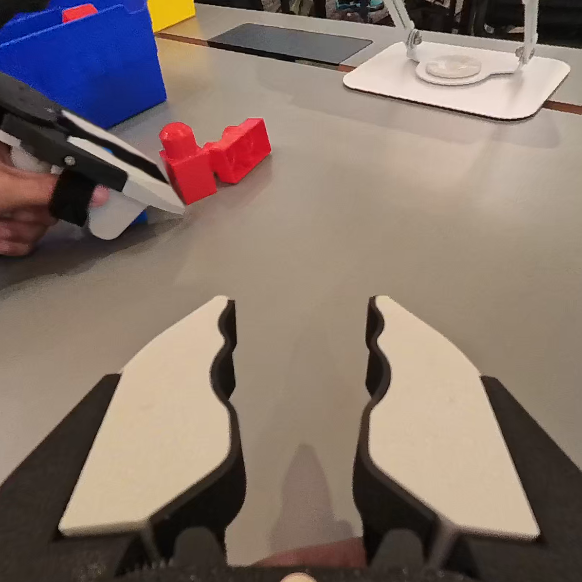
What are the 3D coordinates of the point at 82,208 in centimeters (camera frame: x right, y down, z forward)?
(-14.6, -5.6, 29.0)

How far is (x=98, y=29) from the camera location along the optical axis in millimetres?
432

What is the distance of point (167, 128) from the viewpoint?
33.6 cm

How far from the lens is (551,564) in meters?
0.052

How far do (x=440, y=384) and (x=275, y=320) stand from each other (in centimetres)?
17.8

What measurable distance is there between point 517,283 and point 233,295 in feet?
0.630

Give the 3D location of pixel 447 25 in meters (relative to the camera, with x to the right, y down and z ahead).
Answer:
(0.730, -1.213, 1.928)

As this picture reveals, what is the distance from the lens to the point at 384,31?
2.074ft

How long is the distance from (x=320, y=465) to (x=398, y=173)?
27.3 centimetres

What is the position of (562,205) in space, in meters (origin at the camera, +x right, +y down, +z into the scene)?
(0.213, -0.065, 0.308)

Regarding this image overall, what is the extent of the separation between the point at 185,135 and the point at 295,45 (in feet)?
1.269

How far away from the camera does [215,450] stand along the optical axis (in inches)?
2.79

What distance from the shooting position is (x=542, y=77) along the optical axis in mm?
456

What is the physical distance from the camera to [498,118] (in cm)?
40.6

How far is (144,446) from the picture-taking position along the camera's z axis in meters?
0.072

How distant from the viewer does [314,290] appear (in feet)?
0.898
